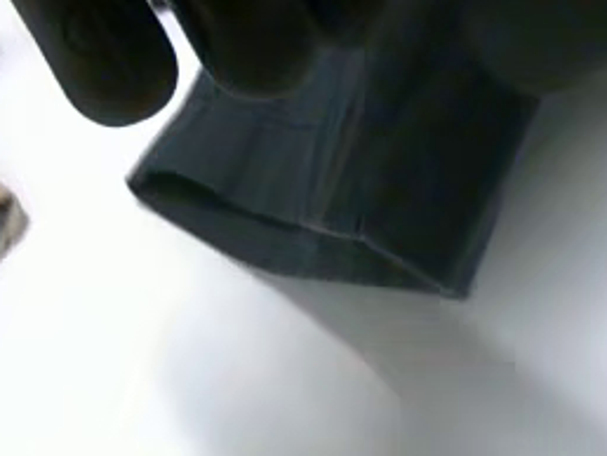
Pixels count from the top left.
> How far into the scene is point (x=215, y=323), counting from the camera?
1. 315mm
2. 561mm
1
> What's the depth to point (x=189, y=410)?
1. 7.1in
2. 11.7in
2
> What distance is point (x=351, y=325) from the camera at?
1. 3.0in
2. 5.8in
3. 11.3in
3
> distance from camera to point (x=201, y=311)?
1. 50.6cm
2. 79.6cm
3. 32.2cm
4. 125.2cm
3
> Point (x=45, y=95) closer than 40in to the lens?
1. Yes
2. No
1
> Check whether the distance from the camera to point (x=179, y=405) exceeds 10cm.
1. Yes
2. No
1
